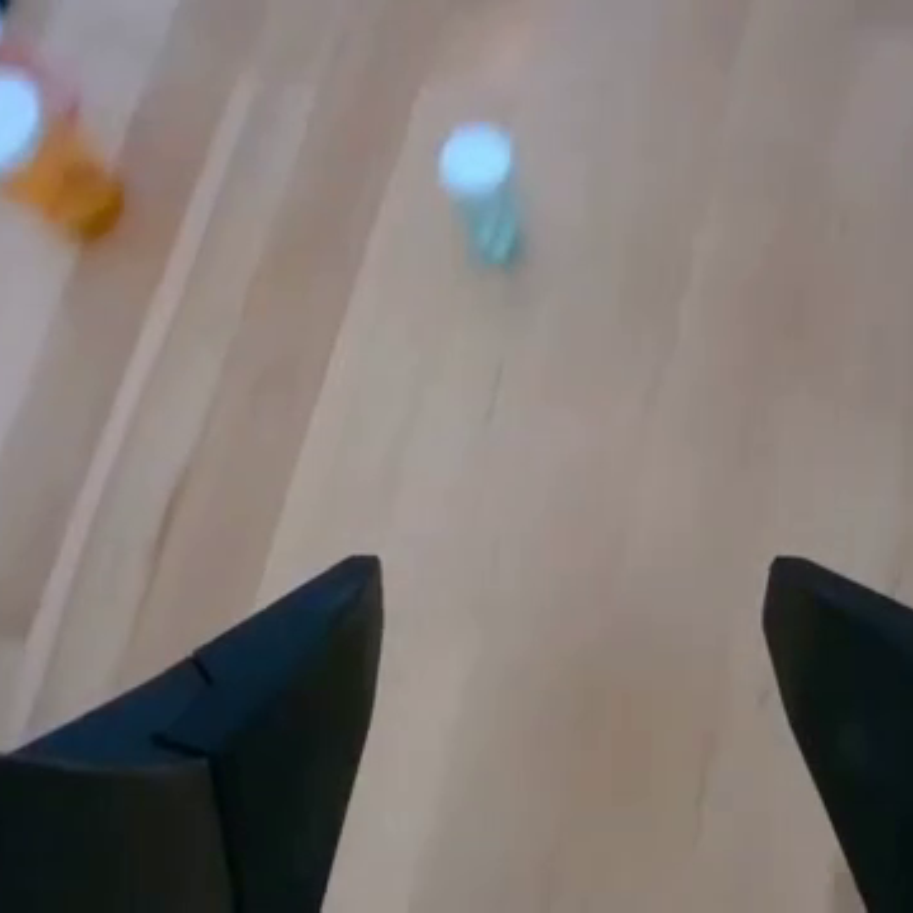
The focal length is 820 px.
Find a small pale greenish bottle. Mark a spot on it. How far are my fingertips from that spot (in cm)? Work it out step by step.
Where the fingertips would meet: at (572, 608), depth ≈ 11.0 cm
Small pale greenish bottle: at (475, 155), depth ≈ 30.0 cm
Forward = object depth − fingertip depth = 30.0 − 11.0 = 19.0 cm
Right of the fingertips ≈ -1.8 cm
Down from the fingertips ≈ -13.2 cm
Total distance = √(forward² + right² + down²) = √(19.0² + (-1.8)² + (-13.2)²) = 23.2 cm
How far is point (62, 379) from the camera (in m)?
0.375
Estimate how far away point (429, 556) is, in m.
0.330
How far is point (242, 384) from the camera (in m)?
0.362
